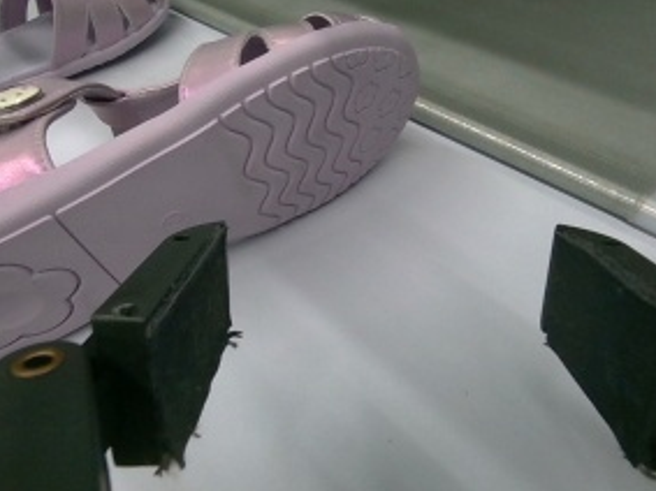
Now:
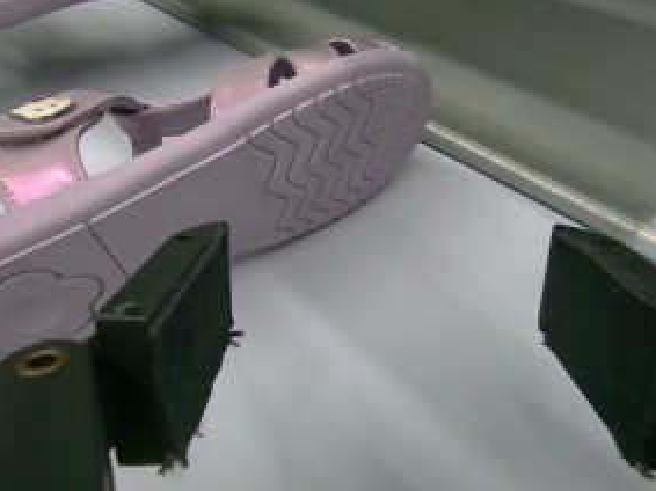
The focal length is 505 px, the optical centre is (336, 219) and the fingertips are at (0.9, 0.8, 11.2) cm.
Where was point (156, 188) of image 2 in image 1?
[125, 175]
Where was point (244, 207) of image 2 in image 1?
[222, 192]
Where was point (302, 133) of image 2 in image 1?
[277, 112]
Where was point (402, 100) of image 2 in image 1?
[384, 75]
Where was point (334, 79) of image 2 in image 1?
[308, 55]
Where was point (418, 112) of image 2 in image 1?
[403, 88]
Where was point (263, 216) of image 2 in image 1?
[243, 202]
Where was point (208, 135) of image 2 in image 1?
[177, 117]
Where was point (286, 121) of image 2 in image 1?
[259, 100]
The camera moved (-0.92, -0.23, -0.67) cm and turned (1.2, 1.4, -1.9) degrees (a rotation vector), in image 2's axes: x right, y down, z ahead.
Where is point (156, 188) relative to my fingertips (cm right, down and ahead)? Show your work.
Match in image 1: (125, 175)
Lens distortion: small
Corrected for the turn = (125, 175) rotated by (-1.2, -1.4, 1.9) degrees = (112, 178)
Parallax in x = 112 − 156 = -44 px
Pixels from centre = 112 − 336 = -224 px
Depth = (focal length × move right − pixels from centre × move ahead) ÷ parallax = (505 × (-0.92) − (-224) × (-0.67)) ÷ (-44) = (-464.6 − 150.08) ÷ (-44) = -614.68 ÷ (-44) = 14.0 cm
Right of the camera = (x − centre x) × depth ÷ focal length = (156 − 336) × 14.0 ÷ 505 = -5.0 cm
Down from the camera = (y − centre y) × depth ÷ focal length = (188 − 219) × 14.0 ÷ 505 = -0.9 cm
From the fingertips = (right, down, depth) − fingertips = (-5.0, -0.9, 14.0) − (0.9, 0.8, 11.2) = (-5.9, -1.7, 2.8) cm
Between the fingers? no
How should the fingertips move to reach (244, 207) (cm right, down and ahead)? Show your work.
Match in image 1: (222, 192)
Lens distortion: small
Corrected for the turn = (222, 192) rotated by (-1.2, -1.4, 1.9) degrees = (210, 198)
Parallax in x = 210 − 244 = -34 px
Pixels from centre = 210 − 336 = -126 px
Depth = (focal length × move right − pixels from centre × move ahead) ÷ parallax = (505 × (-0.92) − (-126) × (-0.67)) ÷ (-34) = (-464.6 − 84.42) ÷ (-34) = -549.02 ÷ (-34) = 16.1 cm
Right of the camera = (x − centre x) × depth ÷ focal length = (244 − 336) × 16.1 ÷ 505 = -2.9 cm
Down from the camera = (y − centre y) × depth ÷ focal length = (207 − 219) × 16.1 ÷ 505 = -0.4 cm
From the fingertips = (right, down, depth) − fingertips = (-2.9, -0.4, 16.1) − (0.9, 0.8, 11.2) = (-3.8, -1.2, 4.9) cm
Between the fingers? no
